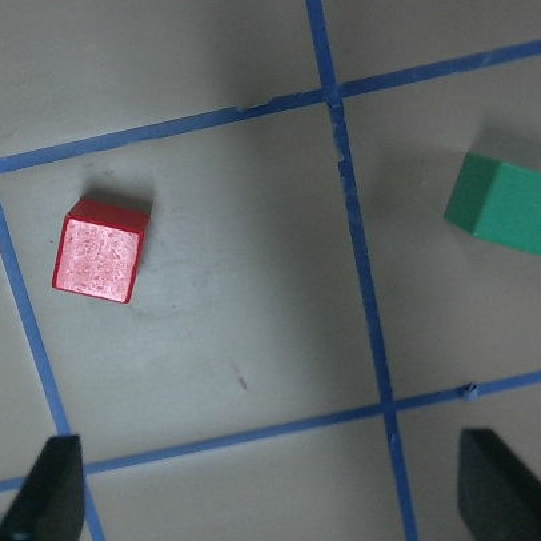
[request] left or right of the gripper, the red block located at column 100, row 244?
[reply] left
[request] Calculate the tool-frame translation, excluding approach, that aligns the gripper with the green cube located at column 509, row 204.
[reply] right: 16.4 centimetres, then up: 4.4 centimetres
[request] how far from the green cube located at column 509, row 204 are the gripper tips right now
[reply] 28.1 centimetres
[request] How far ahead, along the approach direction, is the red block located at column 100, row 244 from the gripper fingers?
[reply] 22.3 centimetres
